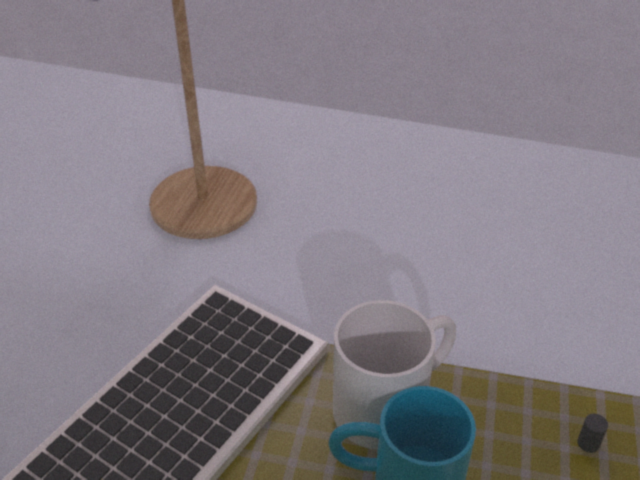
The camera's distance to the cap at <592, 433> comes out to 61 centimetres.
Looking at the spot at pixel <174, 168> and the spot at pixel <249, 360>, the one further back is the spot at pixel <174, 168>.
Of the mug at <417, 435> and the spot at pixel <357, 3>, the shallower in depth is the mug at <417, 435>.
In this image, the depth of the keyboard at <183, 399> is roughly 64 centimetres.
The range from the camera to the spot at pixel <443, 393> is 57 centimetres.
